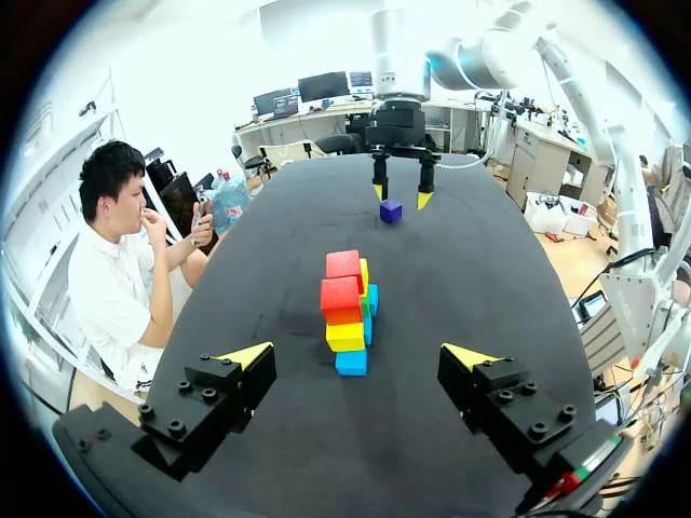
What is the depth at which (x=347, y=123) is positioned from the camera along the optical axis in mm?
2136

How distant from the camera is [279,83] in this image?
223.7cm

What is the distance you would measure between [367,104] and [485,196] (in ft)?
7.324

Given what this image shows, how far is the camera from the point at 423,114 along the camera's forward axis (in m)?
0.318

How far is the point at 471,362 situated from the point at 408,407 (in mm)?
177

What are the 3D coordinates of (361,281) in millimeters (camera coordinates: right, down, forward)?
(5, 15, 205)

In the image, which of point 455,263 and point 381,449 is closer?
point 381,449

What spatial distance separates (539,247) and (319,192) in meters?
0.523

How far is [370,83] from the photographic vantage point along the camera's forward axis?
2.142 meters

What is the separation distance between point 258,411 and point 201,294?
25.2 cm

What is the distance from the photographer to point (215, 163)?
202.8cm

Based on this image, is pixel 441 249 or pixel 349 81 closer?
pixel 441 249

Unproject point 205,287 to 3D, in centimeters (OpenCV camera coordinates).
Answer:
(-28.6, 4.5, 36.2)

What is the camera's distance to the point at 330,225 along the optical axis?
1.458 ft

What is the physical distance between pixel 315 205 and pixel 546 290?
501 millimetres

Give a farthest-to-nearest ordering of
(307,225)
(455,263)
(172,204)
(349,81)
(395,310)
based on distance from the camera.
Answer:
(349,81) > (172,204) > (307,225) > (455,263) > (395,310)

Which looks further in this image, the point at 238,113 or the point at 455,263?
the point at 238,113

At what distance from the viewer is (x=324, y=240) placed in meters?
0.414

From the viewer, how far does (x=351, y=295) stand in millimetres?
179

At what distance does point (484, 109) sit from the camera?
175.1cm

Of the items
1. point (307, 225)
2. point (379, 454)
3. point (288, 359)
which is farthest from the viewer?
point (307, 225)

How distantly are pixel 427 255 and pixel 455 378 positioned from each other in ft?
0.974

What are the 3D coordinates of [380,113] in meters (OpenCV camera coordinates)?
(0.040, -0.248, 0.314)
